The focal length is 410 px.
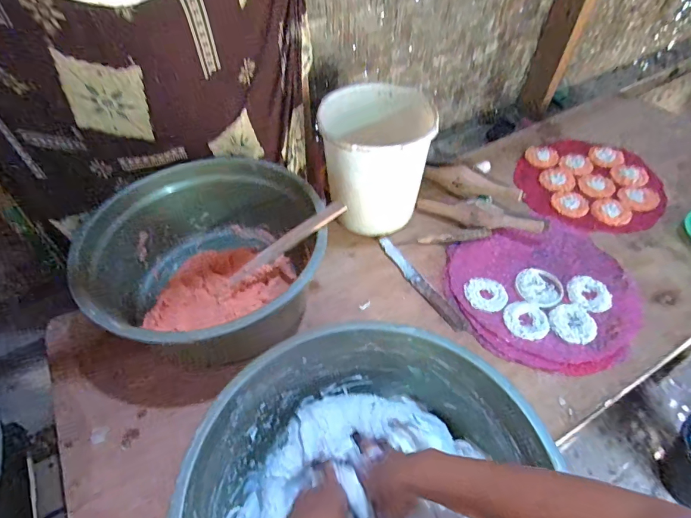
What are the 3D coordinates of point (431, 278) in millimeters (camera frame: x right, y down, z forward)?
(175, 39, 825)

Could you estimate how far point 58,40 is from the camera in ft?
1.80

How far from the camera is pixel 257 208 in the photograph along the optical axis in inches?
34.50

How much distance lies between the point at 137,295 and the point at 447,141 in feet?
3.08

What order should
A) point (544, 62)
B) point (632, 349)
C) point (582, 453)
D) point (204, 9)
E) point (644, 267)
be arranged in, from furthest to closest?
1. point (582, 453)
2. point (544, 62)
3. point (644, 267)
4. point (632, 349)
5. point (204, 9)

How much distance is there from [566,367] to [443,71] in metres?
0.84

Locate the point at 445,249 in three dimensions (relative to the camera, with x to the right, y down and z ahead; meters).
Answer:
(0.217, -0.021, 0.880)

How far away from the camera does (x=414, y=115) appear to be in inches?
34.65

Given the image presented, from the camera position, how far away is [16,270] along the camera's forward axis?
943 mm

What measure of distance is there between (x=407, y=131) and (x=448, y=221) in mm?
223

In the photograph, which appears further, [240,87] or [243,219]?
[243,219]

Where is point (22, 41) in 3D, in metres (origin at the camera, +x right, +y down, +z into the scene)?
(-0.423, -0.286, 0.532)

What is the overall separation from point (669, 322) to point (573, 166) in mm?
448

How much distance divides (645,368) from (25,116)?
107.6 cm

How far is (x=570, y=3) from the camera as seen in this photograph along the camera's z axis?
112.7 centimetres

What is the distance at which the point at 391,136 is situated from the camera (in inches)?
36.36

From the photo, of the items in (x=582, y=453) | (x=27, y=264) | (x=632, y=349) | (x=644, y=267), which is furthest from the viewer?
(x=582, y=453)

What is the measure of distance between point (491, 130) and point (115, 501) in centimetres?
127.9

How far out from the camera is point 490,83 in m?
1.25

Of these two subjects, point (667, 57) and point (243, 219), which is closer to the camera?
point (243, 219)

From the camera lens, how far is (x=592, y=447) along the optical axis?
1459mm

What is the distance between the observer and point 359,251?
891 mm

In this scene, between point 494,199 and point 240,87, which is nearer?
point 240,87
